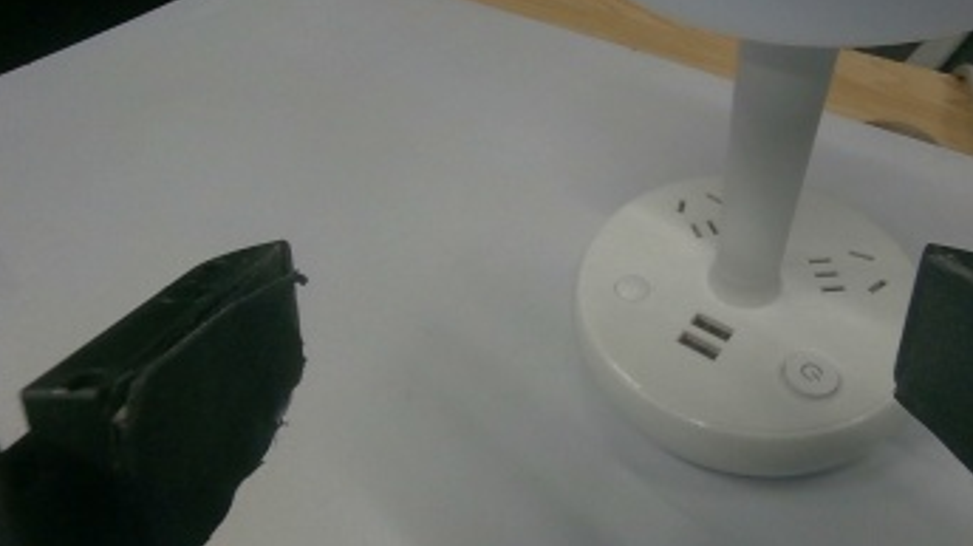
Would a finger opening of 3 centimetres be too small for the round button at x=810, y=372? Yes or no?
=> no
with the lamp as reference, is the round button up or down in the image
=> down
